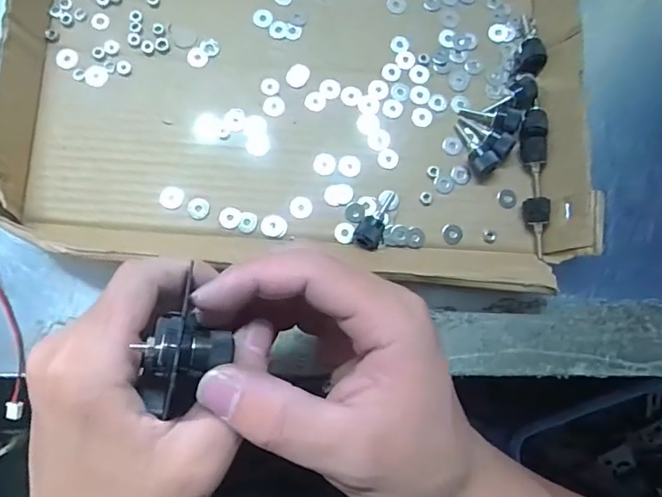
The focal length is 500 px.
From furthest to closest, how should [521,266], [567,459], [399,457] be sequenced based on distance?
[567,459] > [521,266] > [399,457]

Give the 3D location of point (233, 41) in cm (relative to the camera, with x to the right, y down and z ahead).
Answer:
(-5.9, -12.6, 30.7)

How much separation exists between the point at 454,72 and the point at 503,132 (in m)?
0.052

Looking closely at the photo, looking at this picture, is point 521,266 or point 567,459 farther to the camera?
point 567,459

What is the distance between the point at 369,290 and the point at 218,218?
133mm

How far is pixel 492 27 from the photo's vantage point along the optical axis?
1.048ft

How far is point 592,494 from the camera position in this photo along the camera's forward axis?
781mm

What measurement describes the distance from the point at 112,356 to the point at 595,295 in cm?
26.9

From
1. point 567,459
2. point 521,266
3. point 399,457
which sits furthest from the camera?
point 567,459

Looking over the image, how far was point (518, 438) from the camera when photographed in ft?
2.545

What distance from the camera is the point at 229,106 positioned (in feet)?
0.983

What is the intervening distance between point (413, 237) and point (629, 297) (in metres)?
0.136

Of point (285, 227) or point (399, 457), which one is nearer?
point (399, 457)

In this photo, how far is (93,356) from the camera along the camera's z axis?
7.01 inches

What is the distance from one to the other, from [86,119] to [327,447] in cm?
23.4

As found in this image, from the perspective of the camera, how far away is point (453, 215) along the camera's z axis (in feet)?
0.987

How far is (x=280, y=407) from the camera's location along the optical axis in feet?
0.565

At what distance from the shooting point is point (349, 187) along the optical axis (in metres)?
0.298

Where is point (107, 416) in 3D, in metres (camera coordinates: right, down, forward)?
(-0.079, 0.060, 0.179)

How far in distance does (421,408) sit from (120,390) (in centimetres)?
10.9

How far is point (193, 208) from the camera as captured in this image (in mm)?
290

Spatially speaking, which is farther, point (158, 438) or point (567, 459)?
point (567, 459)

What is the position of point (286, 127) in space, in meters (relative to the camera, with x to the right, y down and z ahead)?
(-0.027, -0.072, 0.301)
